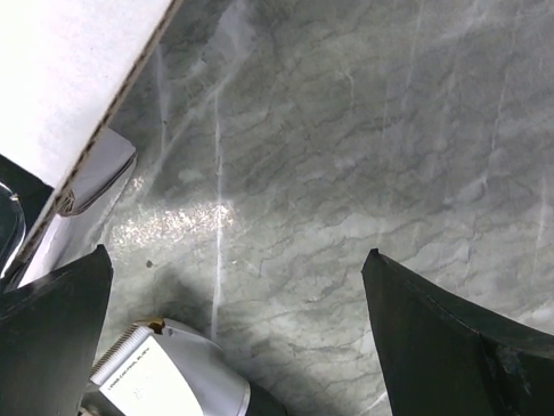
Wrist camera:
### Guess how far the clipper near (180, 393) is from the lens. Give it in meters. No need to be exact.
Close to 0.17 meters.

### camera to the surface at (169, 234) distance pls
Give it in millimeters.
Estimated at 180 millimeters.

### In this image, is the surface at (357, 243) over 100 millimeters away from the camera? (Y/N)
Y

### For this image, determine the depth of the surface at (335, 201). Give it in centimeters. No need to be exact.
The camera is 17 centimeters from the surface at (335, 201).

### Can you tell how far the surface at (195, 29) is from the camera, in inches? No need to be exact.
The camera is 6 inches from the surface at (195, 29).

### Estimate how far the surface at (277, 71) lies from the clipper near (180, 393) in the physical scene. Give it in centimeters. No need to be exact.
It's about 13 centimeters.

